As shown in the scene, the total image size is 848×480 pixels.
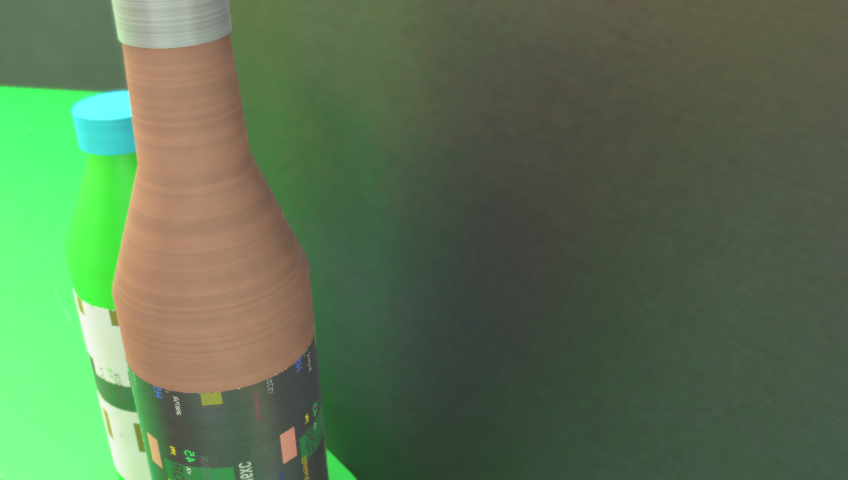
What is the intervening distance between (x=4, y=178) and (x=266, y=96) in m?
0.43

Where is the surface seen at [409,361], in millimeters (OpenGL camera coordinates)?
(-5, -43, -324)

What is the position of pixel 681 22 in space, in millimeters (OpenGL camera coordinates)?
(53, 44, -185)

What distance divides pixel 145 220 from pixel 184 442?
71 mm

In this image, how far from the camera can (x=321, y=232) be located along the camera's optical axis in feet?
1.15

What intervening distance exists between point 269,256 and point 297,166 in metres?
0.09

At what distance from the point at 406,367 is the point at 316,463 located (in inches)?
1.86

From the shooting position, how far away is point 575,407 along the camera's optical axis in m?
0.25

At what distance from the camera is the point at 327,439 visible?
410mm

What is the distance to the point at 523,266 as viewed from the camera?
0.830 feet

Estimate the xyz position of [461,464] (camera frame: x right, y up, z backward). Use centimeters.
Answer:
(1.3, -7.8, -31.6)

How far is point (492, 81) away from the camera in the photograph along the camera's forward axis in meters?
0.24

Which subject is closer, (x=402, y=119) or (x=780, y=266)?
(x=780, y=266)

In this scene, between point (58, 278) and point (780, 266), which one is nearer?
point (780, 266)

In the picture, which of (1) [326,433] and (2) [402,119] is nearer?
(2) [402,119]

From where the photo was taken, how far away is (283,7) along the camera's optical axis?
321 millimetres

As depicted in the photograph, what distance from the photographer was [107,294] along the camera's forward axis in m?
0.33

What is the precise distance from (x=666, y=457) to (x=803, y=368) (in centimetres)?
5.4

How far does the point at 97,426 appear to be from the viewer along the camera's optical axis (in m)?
0.43

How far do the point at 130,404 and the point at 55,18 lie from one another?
0.60 m

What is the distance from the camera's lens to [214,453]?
0.28 metres

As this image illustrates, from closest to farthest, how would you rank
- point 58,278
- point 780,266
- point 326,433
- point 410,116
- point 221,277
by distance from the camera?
point 780,266 → point 221,277 → point 410,116 → point 326,433 → point 58,278

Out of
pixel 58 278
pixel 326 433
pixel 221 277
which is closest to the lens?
pixel 221 277
